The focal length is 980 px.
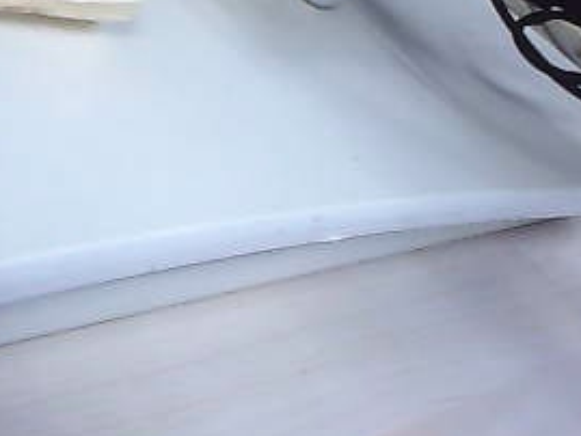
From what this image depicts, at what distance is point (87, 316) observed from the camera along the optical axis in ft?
1.04

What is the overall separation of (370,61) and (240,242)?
6.75 inches

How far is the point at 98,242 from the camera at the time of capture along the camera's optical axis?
10.84 inches

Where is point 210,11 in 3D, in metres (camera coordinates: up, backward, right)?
(0.090, -0.419, -0.034)

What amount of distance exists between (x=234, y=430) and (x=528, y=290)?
21.2 centimetres

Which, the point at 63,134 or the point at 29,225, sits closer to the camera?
the point at 29,225

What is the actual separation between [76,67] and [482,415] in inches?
8.22

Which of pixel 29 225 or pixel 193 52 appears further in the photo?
pixel 193 52

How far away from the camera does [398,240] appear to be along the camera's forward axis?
428 millimetres

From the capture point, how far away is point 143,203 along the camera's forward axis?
29.8cm

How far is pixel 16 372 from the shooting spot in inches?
11.92

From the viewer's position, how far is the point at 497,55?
552 mm

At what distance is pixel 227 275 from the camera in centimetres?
35.5

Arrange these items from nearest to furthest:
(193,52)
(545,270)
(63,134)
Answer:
(63,134)
(193,52)
(545,270)

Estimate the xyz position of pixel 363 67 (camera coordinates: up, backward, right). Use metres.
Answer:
(0.069, -0.452, 0.034)

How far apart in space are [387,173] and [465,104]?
0.10 meters

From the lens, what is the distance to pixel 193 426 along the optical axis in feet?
1.06

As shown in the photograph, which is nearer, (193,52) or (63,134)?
(63,134)

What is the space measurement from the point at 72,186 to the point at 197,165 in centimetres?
5.4

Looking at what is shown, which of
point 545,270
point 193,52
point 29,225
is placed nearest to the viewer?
point 29,225

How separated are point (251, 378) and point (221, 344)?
1.7 cm

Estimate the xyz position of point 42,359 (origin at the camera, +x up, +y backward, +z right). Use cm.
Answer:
(-4.5, -31.1, -7.9)

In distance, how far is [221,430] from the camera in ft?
1.08
